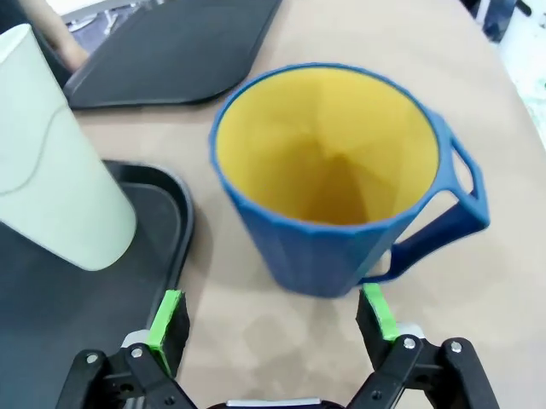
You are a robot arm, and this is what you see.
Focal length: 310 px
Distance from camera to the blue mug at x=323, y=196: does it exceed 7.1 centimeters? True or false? true
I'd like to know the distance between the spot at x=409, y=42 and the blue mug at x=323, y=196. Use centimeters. 31
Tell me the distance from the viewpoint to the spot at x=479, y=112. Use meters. 0.26
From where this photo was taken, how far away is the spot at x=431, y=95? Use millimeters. 272
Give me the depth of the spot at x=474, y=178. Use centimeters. 10
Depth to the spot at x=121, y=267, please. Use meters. 0.20
